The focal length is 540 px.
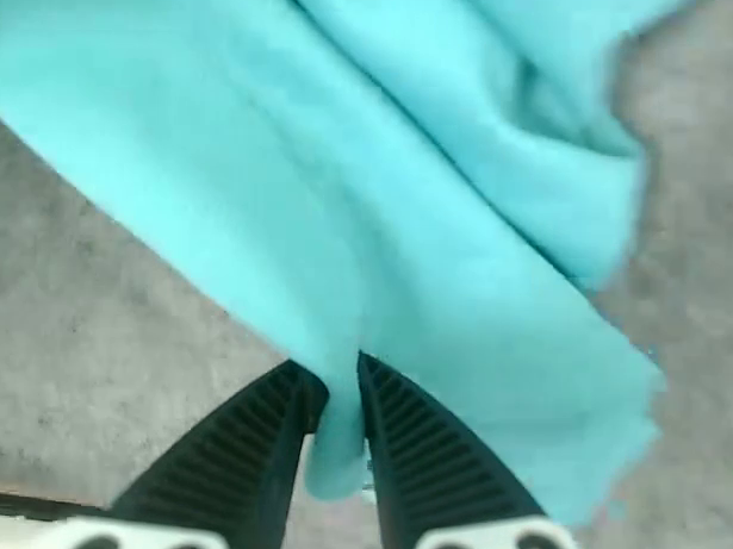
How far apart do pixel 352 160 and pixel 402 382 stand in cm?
5.4

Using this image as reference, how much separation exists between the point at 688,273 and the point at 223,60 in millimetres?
131

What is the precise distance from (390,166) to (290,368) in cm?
5.3

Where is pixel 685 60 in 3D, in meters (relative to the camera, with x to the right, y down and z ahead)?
(0.071, -0.047, 0.118)

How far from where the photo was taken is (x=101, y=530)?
0.236 ft

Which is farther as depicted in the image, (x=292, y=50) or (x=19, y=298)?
(x=19, y=298)

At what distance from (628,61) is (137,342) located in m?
0.160

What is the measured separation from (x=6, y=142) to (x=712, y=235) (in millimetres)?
187

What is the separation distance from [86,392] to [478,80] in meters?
0.165

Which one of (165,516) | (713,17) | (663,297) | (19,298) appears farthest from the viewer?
(19,298)

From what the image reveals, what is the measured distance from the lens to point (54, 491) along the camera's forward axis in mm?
220

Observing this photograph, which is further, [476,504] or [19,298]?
[19,298]

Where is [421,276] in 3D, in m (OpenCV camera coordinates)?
(0.014, 0.001, 0.141)

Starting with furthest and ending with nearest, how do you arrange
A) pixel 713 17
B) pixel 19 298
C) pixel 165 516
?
pixel 19 298, pixel 713 17, pixel 165 516

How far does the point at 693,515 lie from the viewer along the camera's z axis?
194 mm

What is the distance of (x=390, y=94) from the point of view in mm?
126

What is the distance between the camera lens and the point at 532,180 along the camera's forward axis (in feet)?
0.413

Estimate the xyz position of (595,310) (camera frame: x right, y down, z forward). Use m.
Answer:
(0.062, 0.010, 0.145)

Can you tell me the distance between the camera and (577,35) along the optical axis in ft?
0.369

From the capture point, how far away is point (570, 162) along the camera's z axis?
0.122 meters

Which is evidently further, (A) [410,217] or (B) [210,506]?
(A) [410,217]

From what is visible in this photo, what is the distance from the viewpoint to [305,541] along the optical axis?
22.2cm

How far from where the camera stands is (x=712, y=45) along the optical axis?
11.6 cm
